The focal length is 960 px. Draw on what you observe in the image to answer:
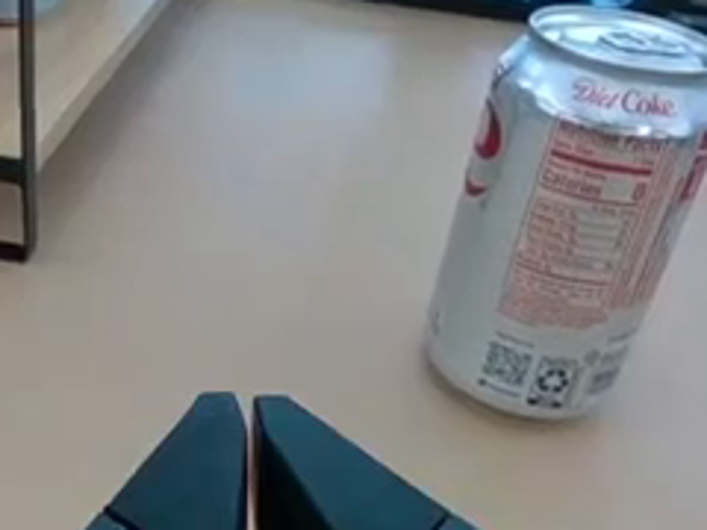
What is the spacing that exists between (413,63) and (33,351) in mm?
379

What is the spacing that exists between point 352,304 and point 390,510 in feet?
1.004

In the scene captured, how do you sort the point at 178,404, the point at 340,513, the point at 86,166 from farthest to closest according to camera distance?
1. the point at 86,166
2. the point at 178,404
3. the point at 340,513

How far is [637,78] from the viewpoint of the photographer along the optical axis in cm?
28.5

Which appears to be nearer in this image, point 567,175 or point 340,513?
point 340,513

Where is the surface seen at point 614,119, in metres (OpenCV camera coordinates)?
(0.069, -0.040, 0.280)

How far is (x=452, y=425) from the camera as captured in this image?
0.331 metres

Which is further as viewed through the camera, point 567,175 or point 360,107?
point 360,107

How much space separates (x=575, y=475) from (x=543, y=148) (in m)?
0.108

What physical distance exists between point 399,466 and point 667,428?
0.103 m

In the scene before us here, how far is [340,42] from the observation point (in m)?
0.644

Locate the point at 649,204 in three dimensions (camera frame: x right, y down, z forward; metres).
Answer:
(0.081, -0.017, 0.291)

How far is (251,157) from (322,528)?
1.351 feet

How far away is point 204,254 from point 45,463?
5.37 inches

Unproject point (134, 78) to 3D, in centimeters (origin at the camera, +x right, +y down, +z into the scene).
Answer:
(-12.7, -10.8, 53.7)

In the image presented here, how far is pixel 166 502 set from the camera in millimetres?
75

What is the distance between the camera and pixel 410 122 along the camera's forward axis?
545 millimetres

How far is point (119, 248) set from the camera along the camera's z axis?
1.262ft

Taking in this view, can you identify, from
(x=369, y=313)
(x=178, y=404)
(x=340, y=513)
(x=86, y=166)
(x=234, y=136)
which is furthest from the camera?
(x=234, y=136)

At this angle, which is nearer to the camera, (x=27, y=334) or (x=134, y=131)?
(x=27, y=334)

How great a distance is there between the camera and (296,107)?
0.536 meters

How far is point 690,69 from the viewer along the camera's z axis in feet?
0.938

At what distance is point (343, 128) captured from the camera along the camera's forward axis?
1.716 feet
